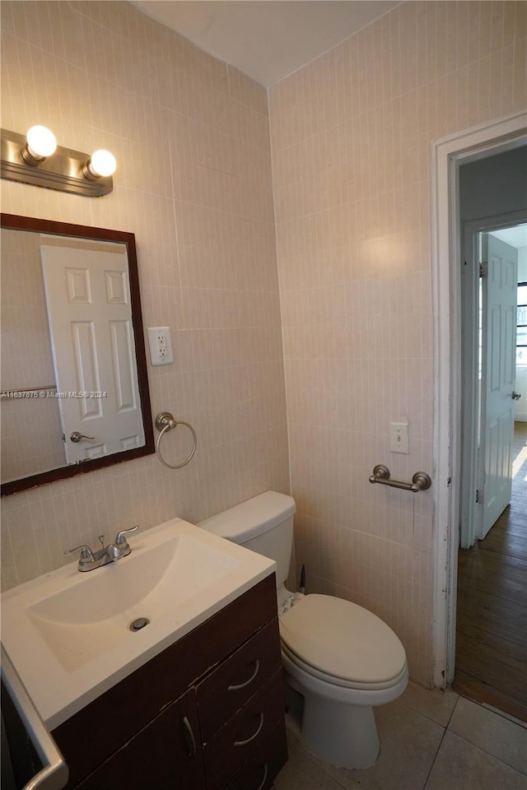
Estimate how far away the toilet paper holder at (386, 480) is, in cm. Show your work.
Edge pixels: (370, 475), (431, 485)
True size ≈ 23.6 cm
Apparent size = √((431 - 370)² + (485 - 475)²) = 62 px
Focal length ≈ 400 px
Depth = focal length · true size / apparent size = 400 · 23.6 / 62 = 152.3 cm
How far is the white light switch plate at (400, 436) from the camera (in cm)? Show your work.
Edge pixels: (399, 422), (399, 454)
True size ≈ 12.4 cm
Apparent size = 454 - 422 = 32 px
Depth = focal length · true size / apparent size = 400 · 12.4 / 32 = 155.0 cm
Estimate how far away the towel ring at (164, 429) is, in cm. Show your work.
Edge pixels: (171, 414), (171, 470)
True size ≈ 19.5 cm
Apparent size = 470 - 414 = 56 px
Depth = focal length · true size / apparent size = 400 · 19.5 / 56 = 139.3 cm
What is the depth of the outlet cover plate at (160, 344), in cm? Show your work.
Edge pixels: (158, 327), (162, 365)
True size ≈ 13.4 cm
Apparent size = √((162 - 158)² + (365 - 327)²) = 38 px
Depth = focal length · true size / apparent size = 400 · 13.4 / 38 = 141.1 cm
